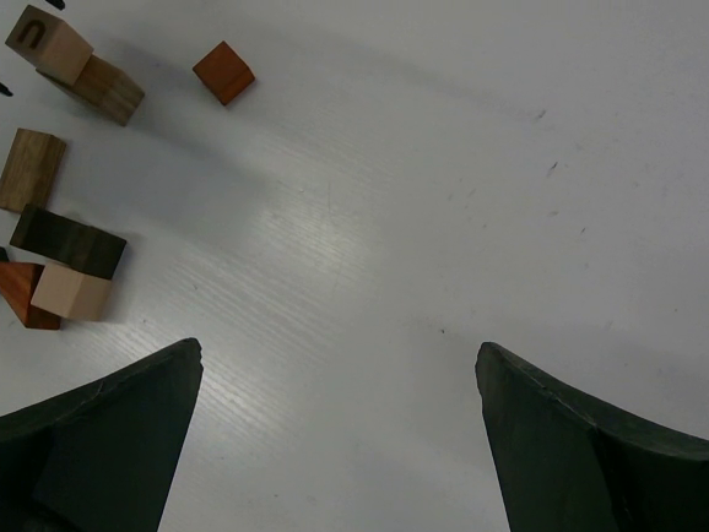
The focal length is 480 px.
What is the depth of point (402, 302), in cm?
30.1
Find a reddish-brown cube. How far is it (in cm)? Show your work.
Position in the image: (220, 70)
Endpoints: (208, 55), (241, 92)
Size in pixels = √((241 - 208)² + (92 - 55)²) = 50 px
Actual size ≈ 3.2 cm
Depth = focal length · actual size / size in pixels = 480 · 3.2 / 50 = 30.7 cm
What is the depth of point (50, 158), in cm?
33.9
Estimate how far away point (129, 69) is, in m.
0.351
